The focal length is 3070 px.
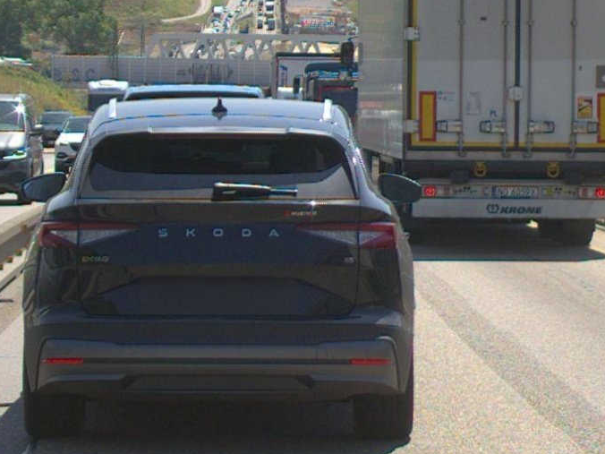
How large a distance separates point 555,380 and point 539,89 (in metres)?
16.7

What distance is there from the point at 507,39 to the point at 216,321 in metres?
21.6

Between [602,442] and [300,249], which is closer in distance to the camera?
[300,249]

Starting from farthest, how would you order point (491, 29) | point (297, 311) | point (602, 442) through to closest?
point (491, 29) → point (602, 442) → point (297, 311)

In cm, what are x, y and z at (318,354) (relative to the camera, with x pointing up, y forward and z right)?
(-54, 1318, 7)

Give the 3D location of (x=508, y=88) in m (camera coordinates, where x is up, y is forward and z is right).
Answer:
(1.55, 34.52, 2.33)

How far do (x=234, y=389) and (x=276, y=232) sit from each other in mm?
700

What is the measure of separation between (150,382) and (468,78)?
21.6m

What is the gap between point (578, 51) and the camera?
113ft

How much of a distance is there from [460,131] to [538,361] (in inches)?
594

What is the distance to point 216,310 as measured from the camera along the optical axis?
13.3 metres

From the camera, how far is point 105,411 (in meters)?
14.1

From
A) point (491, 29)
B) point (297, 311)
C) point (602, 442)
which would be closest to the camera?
point (297, 311)

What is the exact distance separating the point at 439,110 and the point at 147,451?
2063 cm

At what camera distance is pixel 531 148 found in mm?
34484

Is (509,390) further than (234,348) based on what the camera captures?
Yes

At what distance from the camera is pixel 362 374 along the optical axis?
13.2 m

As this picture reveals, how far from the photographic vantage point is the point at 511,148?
1357 inches

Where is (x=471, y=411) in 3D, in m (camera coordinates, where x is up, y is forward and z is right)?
(-0.96, 16.03, 0.88)

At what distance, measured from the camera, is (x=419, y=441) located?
13937 mm

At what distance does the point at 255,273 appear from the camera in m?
13.1

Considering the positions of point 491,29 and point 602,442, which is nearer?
point 602,442

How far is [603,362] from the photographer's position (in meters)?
19.4
